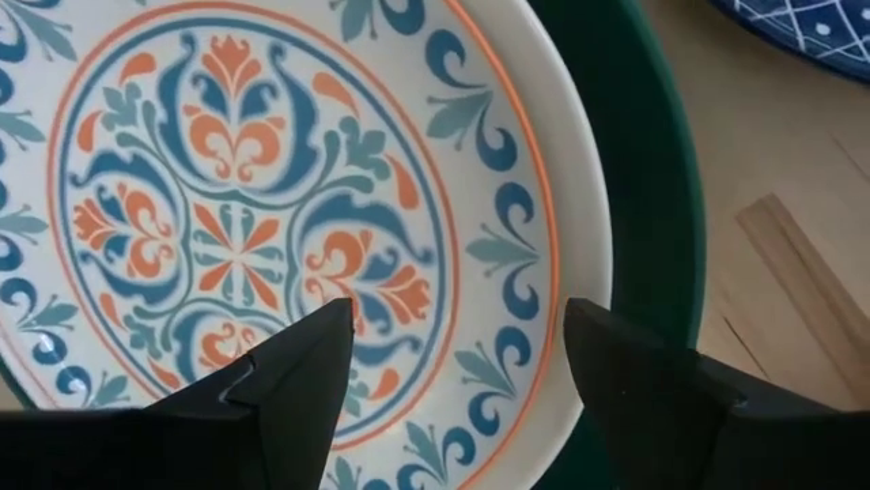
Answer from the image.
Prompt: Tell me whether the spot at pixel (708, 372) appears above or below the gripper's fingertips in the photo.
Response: below

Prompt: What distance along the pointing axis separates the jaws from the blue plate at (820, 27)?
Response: 0.7 cm

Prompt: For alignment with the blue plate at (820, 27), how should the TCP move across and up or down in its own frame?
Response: 7.2 cm right; 6.5 cm up

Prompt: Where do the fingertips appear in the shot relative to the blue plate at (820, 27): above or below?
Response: below

